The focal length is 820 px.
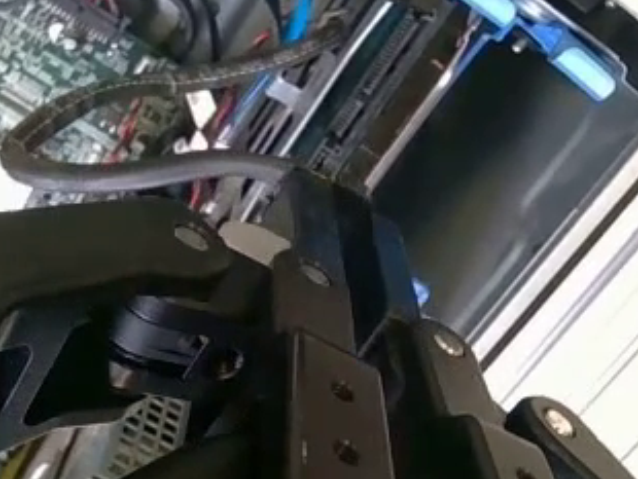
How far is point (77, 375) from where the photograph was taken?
0.343ft

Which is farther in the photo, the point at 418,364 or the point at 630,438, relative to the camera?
the point at 630,438

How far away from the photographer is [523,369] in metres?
0.411

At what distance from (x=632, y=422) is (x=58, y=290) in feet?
1.299

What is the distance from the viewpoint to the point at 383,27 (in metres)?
0.202

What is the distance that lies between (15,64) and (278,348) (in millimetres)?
269

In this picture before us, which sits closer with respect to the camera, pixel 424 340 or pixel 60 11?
pixel 424 340

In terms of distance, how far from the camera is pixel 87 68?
327 millimetres

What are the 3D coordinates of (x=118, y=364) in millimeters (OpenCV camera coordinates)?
(-27, 17, 107)

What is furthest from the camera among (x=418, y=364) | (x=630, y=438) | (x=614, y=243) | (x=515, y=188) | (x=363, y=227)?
(x=630, y=438)

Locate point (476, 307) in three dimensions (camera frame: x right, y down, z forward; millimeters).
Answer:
(43, 19, 226)

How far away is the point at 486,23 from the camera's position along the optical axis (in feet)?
0.658

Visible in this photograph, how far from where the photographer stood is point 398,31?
0.200 metres

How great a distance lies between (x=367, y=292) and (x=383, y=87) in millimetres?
82

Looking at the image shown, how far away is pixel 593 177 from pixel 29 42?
0.225m

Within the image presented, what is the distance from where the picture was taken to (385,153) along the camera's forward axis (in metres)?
0.210

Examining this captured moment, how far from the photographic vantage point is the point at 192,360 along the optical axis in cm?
10.9

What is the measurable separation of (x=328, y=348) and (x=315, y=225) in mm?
41

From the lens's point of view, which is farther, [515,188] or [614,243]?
[614,243]

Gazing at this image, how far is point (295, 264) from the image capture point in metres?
0.121

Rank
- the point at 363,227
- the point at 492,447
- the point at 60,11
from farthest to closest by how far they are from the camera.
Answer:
the point at 60,11 > the point at 363,227 > the point at 492,447

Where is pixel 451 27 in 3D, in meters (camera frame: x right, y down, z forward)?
(0.032, -0.051, 0.199)

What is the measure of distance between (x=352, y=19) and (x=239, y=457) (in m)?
0.156
